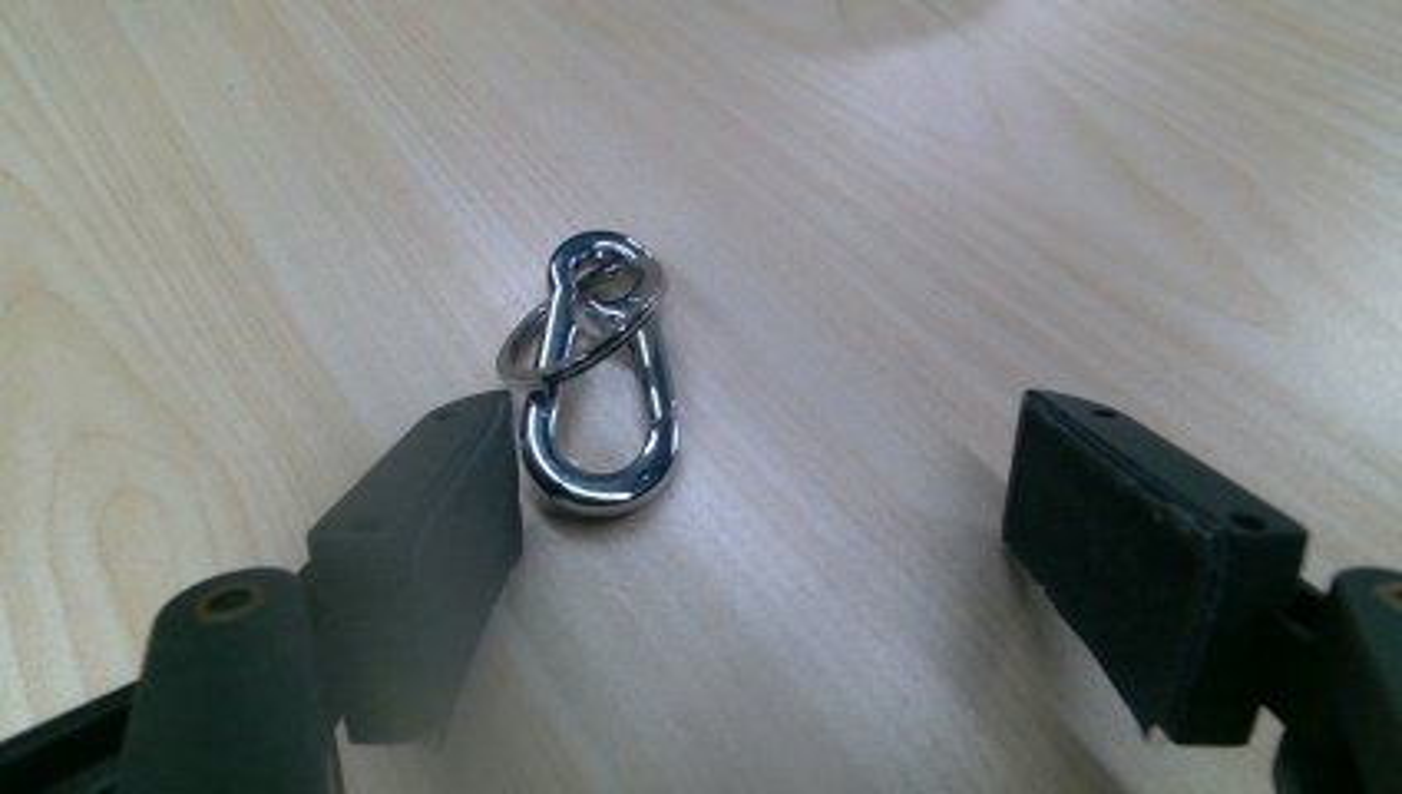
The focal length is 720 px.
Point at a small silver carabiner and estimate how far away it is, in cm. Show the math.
Pixel: (600, 256)
Endpoints: (512, 383), (667, 366)
Size in the image = √((667 - 512)² + (383 - 366)²) = 156 px
True size ≈ 2.4 cm
Distance from the camera = focal length · true size / size in the image = 720 · 2.4 / 156 = 11.1 cm
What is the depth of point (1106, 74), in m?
0.16
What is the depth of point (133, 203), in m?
0.14
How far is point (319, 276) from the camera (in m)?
0.13
